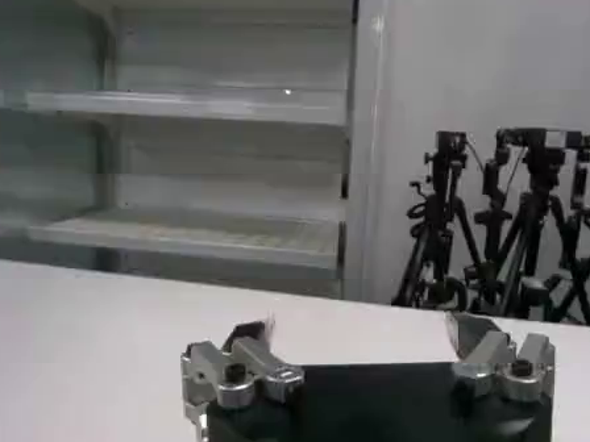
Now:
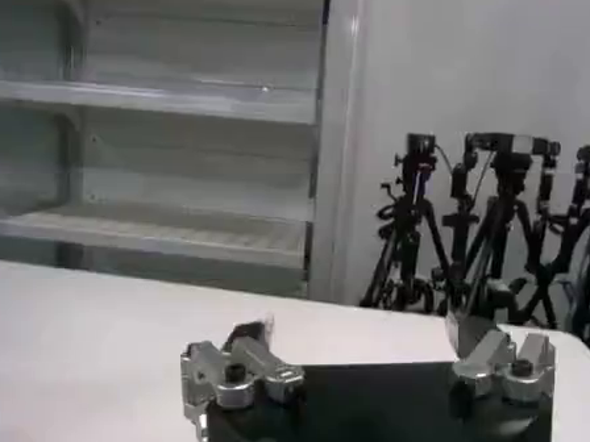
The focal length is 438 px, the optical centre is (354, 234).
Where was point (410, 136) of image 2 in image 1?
[440, 133]
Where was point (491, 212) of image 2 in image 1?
[524, 209]
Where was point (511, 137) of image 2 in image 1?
[544, 131]
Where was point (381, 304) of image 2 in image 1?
[413, 303]
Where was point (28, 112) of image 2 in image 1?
[67, 122]
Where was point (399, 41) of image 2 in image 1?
[425, 38]
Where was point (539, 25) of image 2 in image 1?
[568, 16]
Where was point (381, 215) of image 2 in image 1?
[411, 214]
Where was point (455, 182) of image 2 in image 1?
[486, 179]
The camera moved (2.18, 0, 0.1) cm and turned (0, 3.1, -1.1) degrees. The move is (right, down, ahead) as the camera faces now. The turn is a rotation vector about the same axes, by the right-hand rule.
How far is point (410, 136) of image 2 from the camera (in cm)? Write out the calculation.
In image 1: (440, 133)
Lens distortion: small
With the camera's turn undone = (440, 133) rotated by (0, -3.1, 1.1) degrees = (418, 135)
Shift in x = 418 - 410 = 8 px, too small to triangulate
Estimated depth ≈ 112.0 cm
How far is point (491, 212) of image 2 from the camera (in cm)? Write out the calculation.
In image 1: (524, 209)
Lens distortion: small
With the camera's turn undone = (524, 209) rotated by (0, -3.1, 1.1) degrees = (498, 212)
Shift in x = 498 - 491 = 7 px, too small to triangulate
Estimated depth ≈ 122.0 cm
